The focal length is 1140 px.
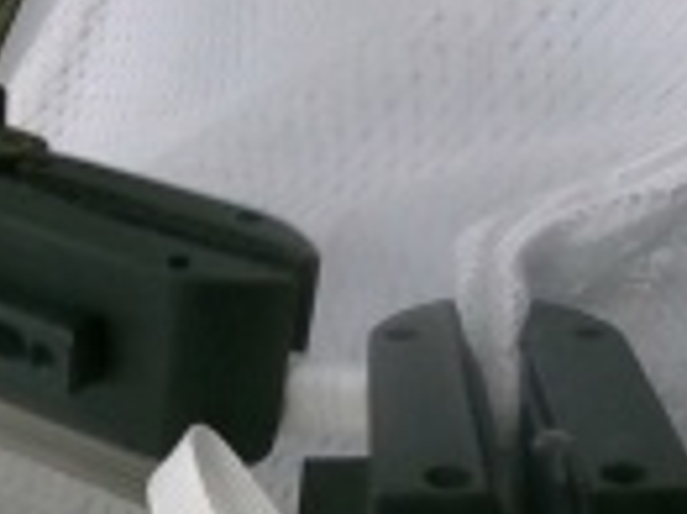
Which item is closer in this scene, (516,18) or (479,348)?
(479,348)

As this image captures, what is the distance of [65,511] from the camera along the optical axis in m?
0.28

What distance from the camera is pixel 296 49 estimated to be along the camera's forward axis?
0.28m

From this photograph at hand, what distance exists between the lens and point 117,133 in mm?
328

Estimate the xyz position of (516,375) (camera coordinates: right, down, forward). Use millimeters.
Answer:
(16, 11, 107)

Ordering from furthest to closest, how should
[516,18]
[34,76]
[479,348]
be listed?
1. [34,76]
2. [516,18]
3. [479,348]

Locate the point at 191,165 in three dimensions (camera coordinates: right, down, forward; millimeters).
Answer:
(-39, -23, 295)

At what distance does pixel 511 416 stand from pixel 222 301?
0.134 ft

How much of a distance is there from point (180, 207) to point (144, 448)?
0.107ft

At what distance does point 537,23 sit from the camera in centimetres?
22.2

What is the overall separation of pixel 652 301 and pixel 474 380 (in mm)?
49

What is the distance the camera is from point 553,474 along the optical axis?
8.3cm

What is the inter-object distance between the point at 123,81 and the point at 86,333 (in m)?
0.22

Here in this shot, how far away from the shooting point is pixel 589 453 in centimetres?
8.1

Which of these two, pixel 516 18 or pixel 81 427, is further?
pixel 516 18

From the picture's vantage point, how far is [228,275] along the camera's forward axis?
0.13 meters

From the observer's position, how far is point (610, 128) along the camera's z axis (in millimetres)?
200

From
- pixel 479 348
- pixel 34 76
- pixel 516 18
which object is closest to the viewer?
pixel 479 348

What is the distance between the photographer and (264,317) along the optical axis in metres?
0.13

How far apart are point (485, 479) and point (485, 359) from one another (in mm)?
35

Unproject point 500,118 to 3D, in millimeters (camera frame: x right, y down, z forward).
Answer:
(30, -26, 220)
